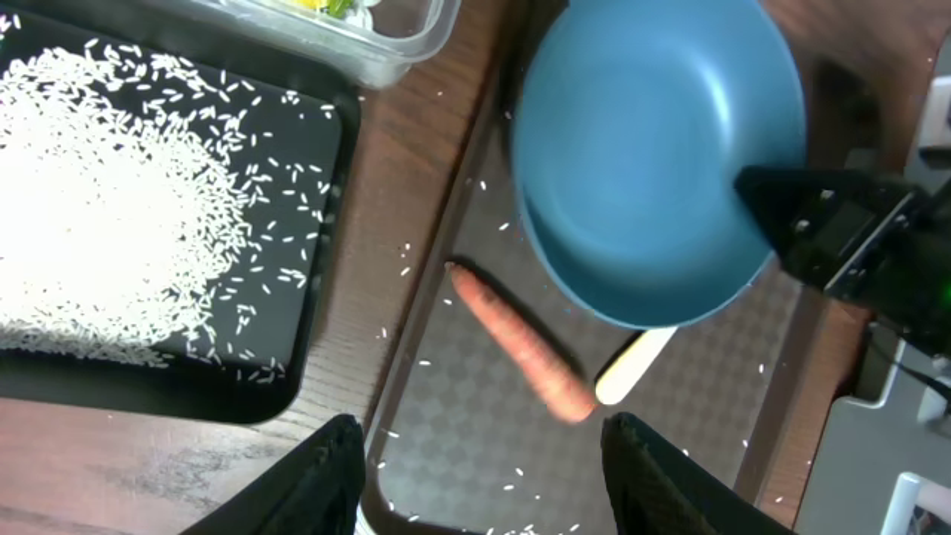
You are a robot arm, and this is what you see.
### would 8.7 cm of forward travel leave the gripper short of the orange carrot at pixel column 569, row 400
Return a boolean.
true

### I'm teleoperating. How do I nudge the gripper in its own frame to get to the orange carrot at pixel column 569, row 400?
right: 6.1 cm, then down: 14.8 cm, then forward: 17.9 cm

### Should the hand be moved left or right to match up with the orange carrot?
right

